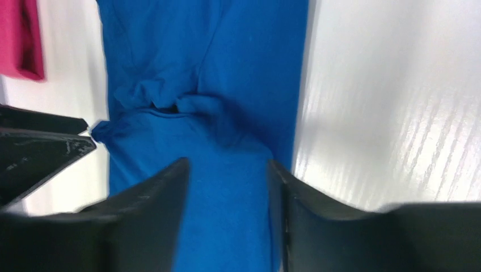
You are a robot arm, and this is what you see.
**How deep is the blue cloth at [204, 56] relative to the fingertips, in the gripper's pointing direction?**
about 0.097 m

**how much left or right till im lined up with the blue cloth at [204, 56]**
left: 0.022 m

